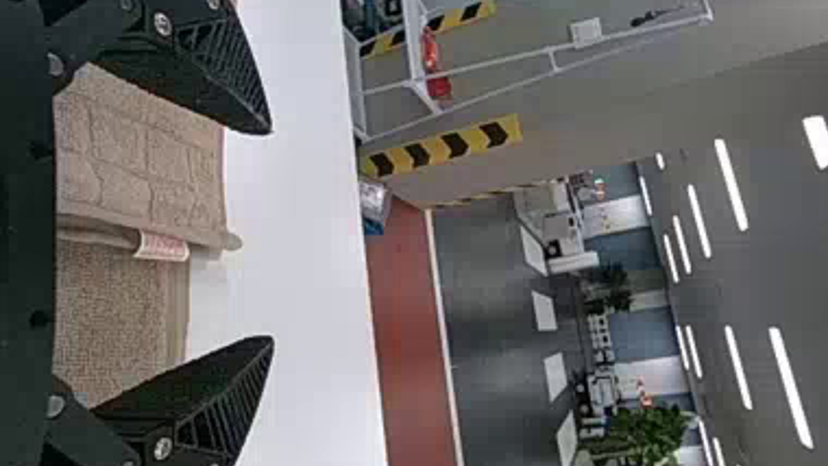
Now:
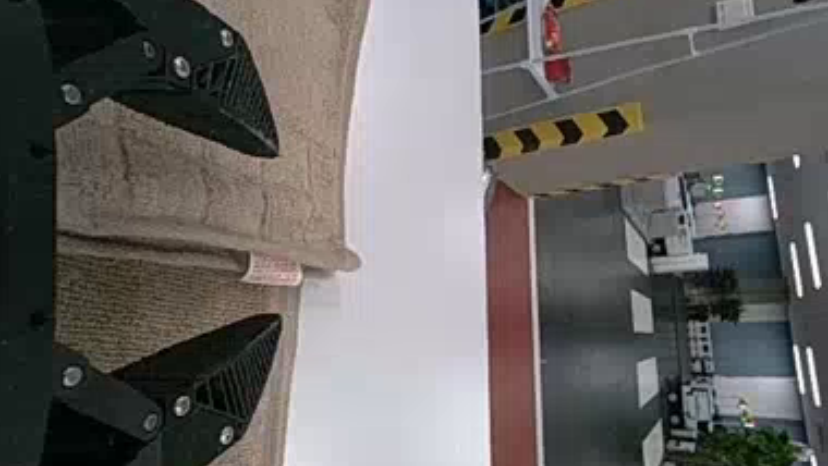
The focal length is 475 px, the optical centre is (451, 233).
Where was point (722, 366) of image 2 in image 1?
[620, 354]
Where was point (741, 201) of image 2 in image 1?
[621, 201]
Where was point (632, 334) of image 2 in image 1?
[537, 332]
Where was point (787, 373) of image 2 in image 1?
[674, 352]
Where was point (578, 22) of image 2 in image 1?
[454, 43]
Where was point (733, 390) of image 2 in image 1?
[631, 374]
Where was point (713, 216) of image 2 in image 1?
[599, 217]
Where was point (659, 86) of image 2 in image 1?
[530, 99]
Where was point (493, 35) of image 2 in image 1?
[375, 57]
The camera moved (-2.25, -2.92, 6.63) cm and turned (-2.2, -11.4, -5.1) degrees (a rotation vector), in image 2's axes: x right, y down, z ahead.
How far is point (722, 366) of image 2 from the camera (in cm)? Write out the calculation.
Match in image 1: (620, 354)
Lens distortion: small
Corrected for the turn = (620, 354) rotated by (2.2, 11.4, 5.1) degrees = (721, 365)
Parallax in x = 721 - 722 = -1 px, too small to triangulate
Estimated depth ≈ 1226.6 cm
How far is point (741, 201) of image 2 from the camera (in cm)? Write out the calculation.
Match in image 1: (621, 201)
Lens distortion: small
Corrected for the turn = (621, 201) rotated by (2.2, 11.4, 5.1) degrees = (741, 200)
Parallax in y = 200 - 201 = -1 px, too small to triangulate
Estimated depth ≈ 1162.2 cm
